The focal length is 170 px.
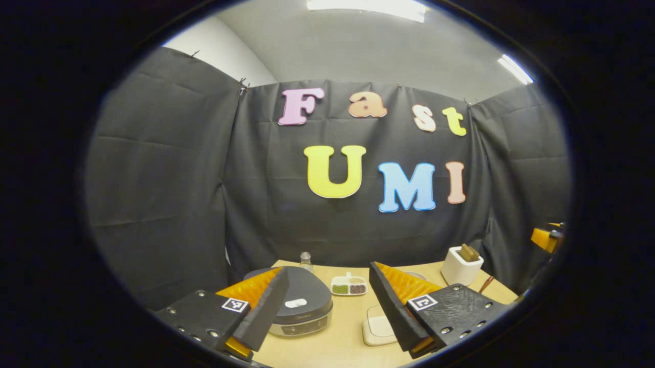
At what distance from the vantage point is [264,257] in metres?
0.913

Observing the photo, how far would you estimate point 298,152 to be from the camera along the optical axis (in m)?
0.934

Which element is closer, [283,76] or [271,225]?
[271,225]

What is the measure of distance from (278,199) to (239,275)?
2.462 feet

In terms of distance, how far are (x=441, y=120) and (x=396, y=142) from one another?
0.505 meters

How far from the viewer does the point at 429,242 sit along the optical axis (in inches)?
34.50

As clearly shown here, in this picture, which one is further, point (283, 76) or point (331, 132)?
point (283, 76)

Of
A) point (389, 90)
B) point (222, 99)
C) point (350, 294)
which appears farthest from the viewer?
point (389, 90)

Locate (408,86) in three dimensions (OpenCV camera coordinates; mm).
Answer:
(636, -905, 934)

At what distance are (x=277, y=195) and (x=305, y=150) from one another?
1.134 ft

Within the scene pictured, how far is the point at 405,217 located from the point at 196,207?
1.229 metres

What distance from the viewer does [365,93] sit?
941 millimetres

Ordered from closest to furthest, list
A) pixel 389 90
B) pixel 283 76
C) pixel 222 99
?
pixel 222 99
pixel 389 90
pixel 283 76

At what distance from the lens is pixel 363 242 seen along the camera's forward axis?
90.0cm

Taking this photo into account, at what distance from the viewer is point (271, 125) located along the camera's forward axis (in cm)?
94.8

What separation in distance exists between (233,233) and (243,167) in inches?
19.81

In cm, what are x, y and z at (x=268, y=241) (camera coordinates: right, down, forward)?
(-36.7, 38.1, 91.7)

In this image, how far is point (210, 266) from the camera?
0.700 meters

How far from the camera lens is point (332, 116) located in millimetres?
940

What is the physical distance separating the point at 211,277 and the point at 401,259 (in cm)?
122.9

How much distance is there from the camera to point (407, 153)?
904mm

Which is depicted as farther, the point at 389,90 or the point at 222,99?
the point at 389,90

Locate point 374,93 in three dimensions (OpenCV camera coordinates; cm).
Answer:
(33.2, -74.7, 93.5)
